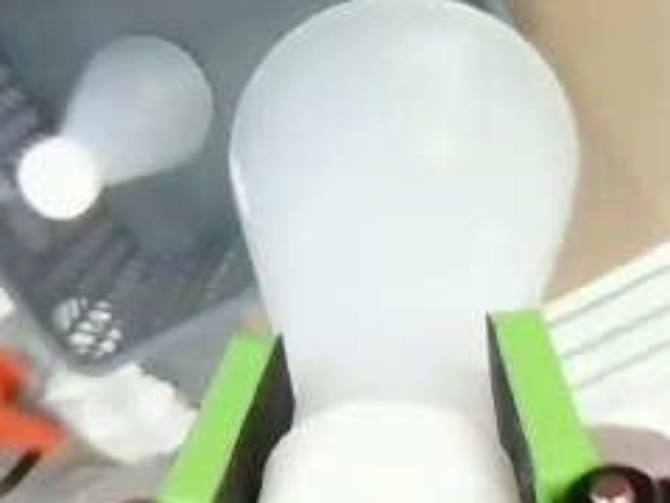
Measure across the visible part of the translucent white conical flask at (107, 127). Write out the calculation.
True span ≈ 6.5 cm
Opposite edges: (71, 102), (165, 169)
Apparent span = √((165 - 71)² + (169 - 102)²) = 115 px
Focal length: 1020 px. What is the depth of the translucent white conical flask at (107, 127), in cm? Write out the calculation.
Depth = focal length · true span / apparent span = 1020 · 6.5 / 115 = 57.7 cm
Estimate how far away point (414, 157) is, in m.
0.187
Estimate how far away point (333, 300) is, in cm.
15.9
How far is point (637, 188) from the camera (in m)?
0.572
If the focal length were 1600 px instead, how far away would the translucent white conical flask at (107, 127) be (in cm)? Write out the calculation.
Depth = focal length · true span / apparent span = 1600 · 6.5 / 115 = 90.4 cm
